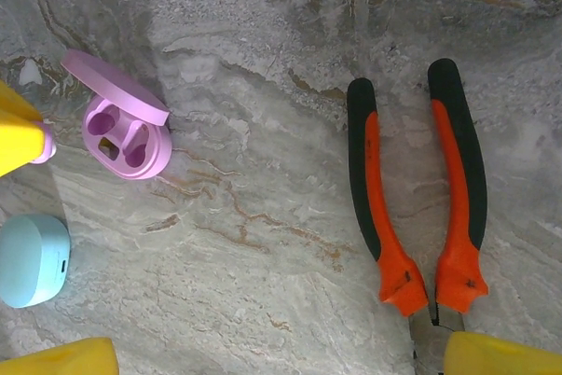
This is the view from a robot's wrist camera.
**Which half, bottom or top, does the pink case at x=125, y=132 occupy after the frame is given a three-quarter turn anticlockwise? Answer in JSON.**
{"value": "top"}

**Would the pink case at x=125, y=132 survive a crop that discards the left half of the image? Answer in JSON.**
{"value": "no"}

